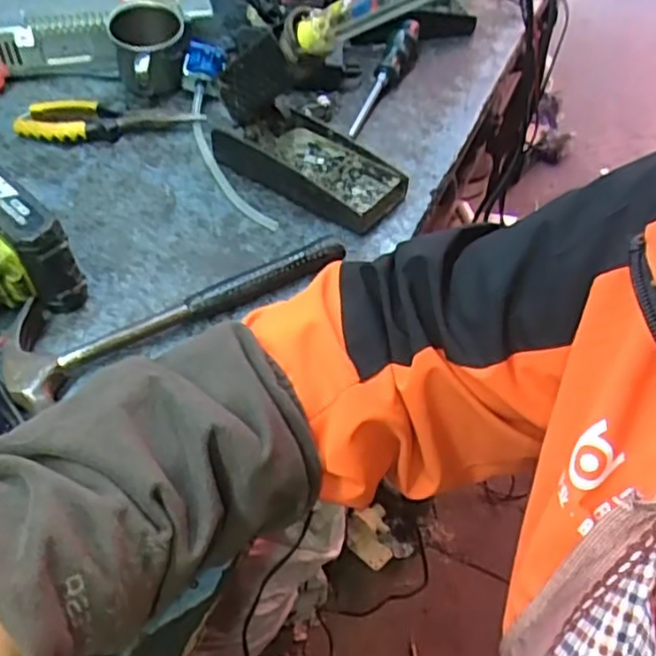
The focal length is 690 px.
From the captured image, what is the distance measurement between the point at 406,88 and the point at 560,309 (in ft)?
1.537

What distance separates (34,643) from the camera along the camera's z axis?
0.242 metres

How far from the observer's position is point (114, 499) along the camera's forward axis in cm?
28.0

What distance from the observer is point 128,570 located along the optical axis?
0.278 m

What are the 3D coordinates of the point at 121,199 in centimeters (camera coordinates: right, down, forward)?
(-17.2, -10.7, 57.4)

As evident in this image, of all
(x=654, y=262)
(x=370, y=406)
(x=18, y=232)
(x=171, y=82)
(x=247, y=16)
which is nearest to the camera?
(x=654, y=262)

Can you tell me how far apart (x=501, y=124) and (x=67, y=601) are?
84.8 cm

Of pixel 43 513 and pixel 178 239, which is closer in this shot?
pixel 43 513

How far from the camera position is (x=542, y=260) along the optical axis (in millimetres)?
331

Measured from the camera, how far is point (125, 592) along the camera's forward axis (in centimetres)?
27.6

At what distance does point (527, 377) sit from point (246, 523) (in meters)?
0.155

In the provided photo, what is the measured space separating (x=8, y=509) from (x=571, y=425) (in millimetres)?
237

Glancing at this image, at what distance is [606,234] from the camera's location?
0.304 metres

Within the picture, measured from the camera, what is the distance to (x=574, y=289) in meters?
0.314

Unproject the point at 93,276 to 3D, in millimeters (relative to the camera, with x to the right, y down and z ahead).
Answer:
(-174, -38, 510)

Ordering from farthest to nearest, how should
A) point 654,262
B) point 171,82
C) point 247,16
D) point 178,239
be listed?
point 247,16 → point 171,82 → point 178,239 → point 654,262

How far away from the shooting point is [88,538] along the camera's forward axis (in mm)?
269

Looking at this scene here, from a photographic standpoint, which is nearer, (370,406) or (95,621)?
(95,621)

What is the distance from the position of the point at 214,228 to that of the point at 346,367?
24.0cm

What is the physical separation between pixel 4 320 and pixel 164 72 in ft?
1.061

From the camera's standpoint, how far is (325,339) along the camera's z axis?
0.363m

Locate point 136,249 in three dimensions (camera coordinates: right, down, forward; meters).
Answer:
(-0.148, -0.061, 0.533)

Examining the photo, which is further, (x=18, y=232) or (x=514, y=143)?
(x=514, y=143)
